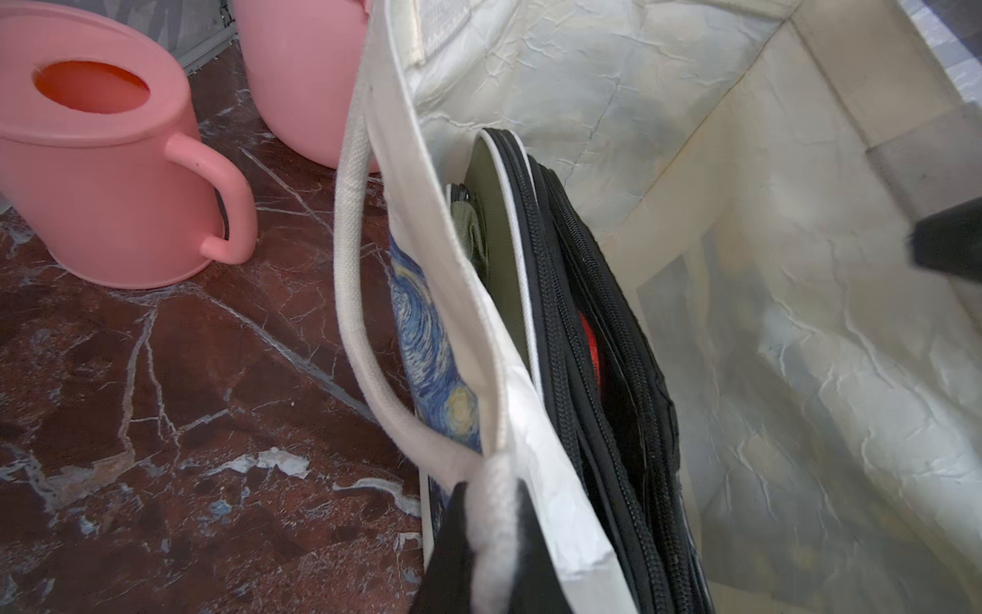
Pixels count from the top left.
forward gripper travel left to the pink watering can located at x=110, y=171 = 12 centimeters.
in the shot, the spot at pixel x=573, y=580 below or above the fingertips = Below.
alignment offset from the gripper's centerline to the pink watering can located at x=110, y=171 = 19 centimeters to the left and 7 centimeters up.
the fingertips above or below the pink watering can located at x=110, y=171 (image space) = Below.
